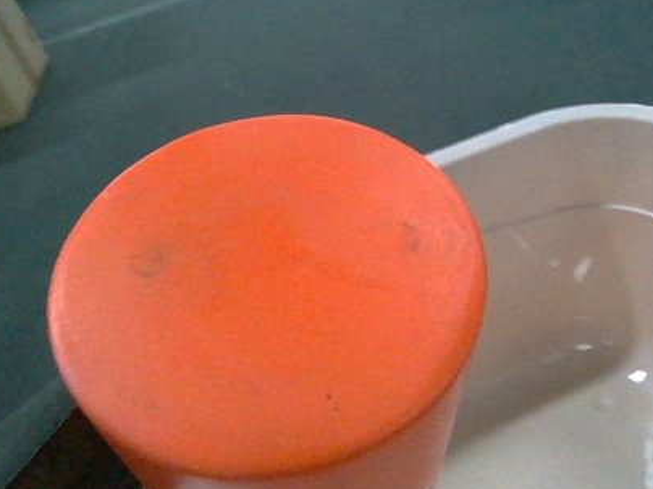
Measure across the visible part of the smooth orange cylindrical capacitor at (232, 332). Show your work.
Actual span ≈ 4.3 cm
Edges: (52, 283), (457, 394)
Apparent span = √((457 - 52)² + (394 - 283)²) = 420 px
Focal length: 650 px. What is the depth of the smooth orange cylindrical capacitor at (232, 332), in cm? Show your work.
Depth = focal length · actual span / apparent span = 650 · 4.3 / 420 = 6.7 cm
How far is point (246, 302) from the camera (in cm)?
6.4
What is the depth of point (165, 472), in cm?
6.2
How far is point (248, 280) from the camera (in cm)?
6.5
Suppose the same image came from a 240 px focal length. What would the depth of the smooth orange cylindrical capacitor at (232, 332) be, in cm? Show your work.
Depth = focal length · actual span / apparent span = 240 · 4.3 / 420 = 2.5 cm
